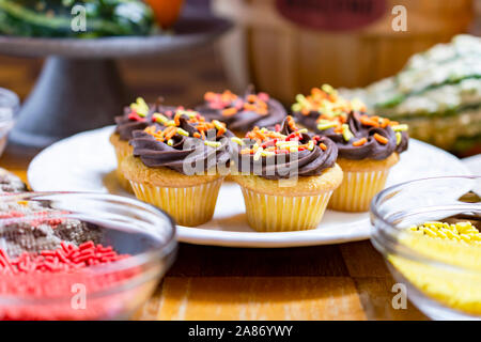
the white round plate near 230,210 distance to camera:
48.9 centimetres
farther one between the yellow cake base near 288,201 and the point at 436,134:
the point at 436,134
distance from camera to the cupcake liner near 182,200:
46.7 centimetres
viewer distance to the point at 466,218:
43.5 centimetres
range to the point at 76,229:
41.3 centimetres
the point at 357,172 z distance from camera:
49.2 centimetres
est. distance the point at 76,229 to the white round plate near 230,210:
9.8 centimetres
